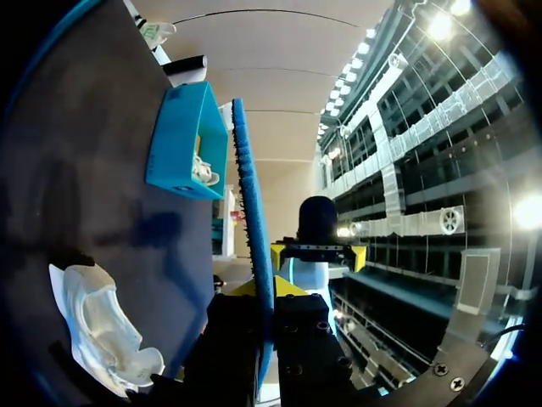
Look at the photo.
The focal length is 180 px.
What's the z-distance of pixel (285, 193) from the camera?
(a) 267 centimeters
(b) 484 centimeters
(a)

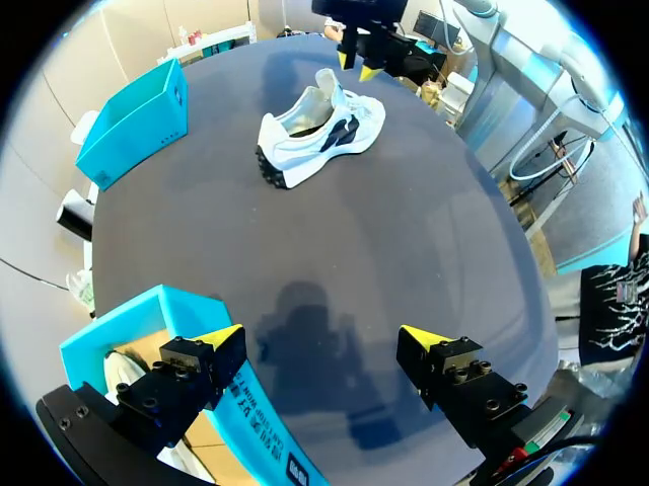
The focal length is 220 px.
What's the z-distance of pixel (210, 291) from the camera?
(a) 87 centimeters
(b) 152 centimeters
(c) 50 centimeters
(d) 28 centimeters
(d)

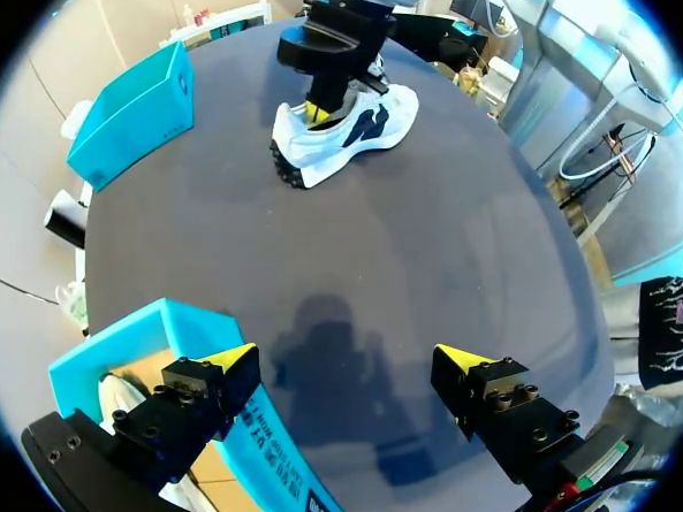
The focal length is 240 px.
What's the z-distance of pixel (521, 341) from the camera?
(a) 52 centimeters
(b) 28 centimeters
(b)

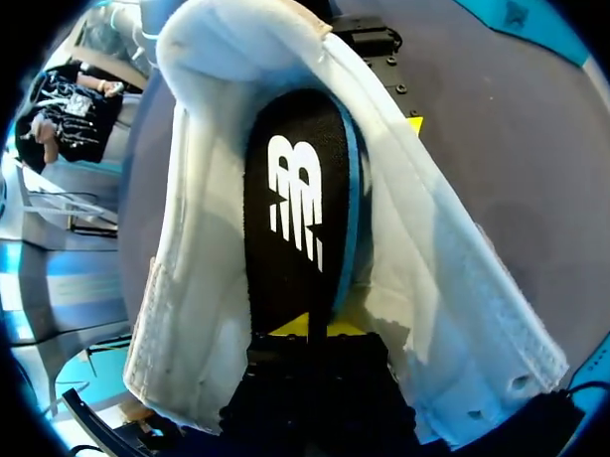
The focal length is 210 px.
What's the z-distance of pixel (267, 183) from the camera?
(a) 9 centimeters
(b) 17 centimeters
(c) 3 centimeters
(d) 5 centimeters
(a)

